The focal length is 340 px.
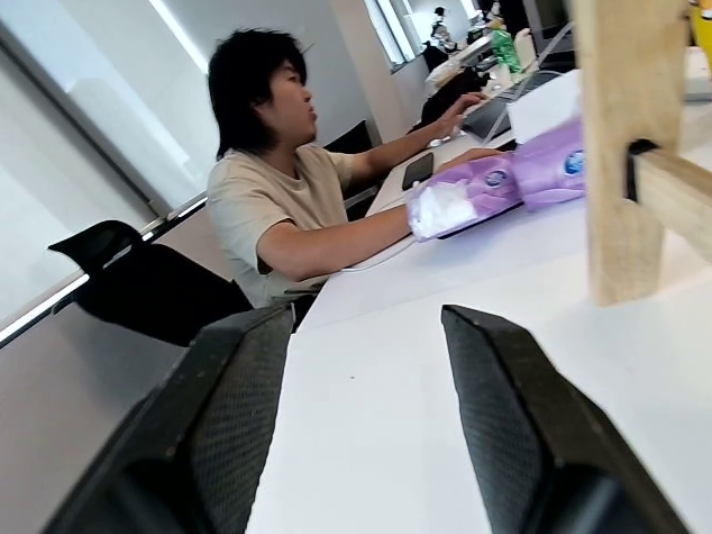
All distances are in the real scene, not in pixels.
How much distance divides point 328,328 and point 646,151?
35.4 cm

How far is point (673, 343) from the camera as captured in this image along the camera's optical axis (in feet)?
0.633

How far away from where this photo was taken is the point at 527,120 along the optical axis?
404mm

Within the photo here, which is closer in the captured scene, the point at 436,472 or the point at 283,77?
the point at 436,472

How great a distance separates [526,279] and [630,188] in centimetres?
14.3

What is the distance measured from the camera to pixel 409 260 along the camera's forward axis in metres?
0.476

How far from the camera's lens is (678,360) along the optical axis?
183 mm

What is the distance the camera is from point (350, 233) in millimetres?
569

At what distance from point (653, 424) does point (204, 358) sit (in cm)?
21.7

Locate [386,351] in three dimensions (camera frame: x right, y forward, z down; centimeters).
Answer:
(3.1, 33.3, 8.5)

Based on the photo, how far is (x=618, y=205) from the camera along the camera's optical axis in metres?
0.190

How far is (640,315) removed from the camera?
8.63 inches

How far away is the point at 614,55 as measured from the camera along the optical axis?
0.501 feet

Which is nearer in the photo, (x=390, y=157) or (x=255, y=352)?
(x=255, y=352)

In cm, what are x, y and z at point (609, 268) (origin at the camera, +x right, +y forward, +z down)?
(16.2, 21.5, 0.1)

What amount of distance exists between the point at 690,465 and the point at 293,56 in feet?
3.081

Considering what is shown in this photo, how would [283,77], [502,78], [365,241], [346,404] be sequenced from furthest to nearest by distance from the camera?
[502,78] > [283,77] > [365,241] > [346,404]

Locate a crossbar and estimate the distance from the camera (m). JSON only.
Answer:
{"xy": [672, 193], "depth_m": 0.144}
